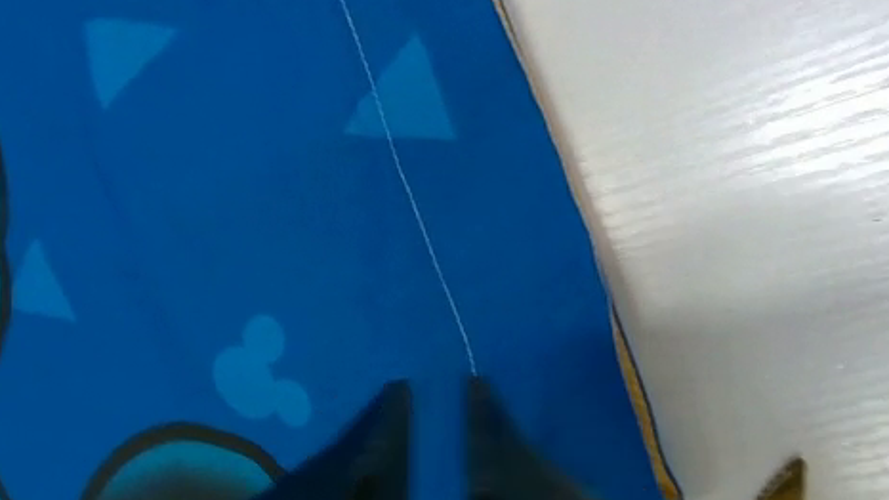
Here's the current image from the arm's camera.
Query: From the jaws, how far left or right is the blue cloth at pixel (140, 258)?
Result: left: 102 millimetres
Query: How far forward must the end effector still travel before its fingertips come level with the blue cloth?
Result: 90 millimetres
